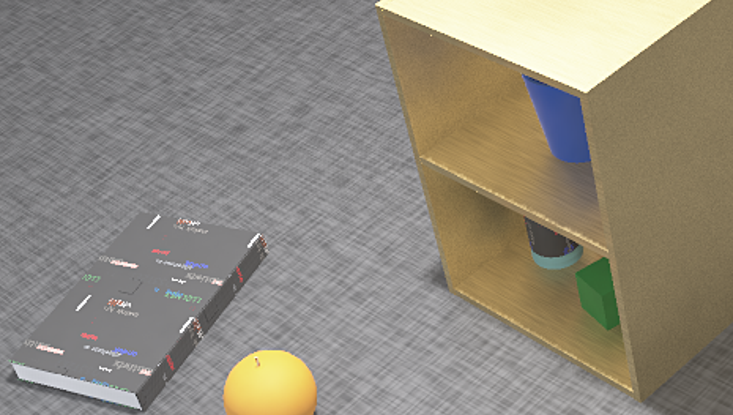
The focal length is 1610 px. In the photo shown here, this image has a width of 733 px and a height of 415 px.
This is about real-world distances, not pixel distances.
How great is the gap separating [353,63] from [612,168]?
718 mm

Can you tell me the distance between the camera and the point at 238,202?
1.75 meters

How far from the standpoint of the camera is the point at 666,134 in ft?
4.19

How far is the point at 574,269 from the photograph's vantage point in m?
1.53

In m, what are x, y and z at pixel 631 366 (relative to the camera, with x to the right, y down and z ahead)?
(0.225, 0.135, 1.369)

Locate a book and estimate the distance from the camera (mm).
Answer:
(141, 310), 1603 mm

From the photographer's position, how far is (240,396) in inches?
55.62

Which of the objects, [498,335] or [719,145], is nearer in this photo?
[719,145]

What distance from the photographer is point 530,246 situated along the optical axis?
5.089 feet

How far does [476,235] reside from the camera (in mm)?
1544

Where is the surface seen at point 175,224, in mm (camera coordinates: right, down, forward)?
(-201, 18, 1702)

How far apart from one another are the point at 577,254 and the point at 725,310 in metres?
0.17

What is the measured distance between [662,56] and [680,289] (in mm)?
231

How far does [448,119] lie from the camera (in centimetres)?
146.0

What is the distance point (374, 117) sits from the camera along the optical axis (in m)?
1.82

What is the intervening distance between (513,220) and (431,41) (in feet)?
0.79
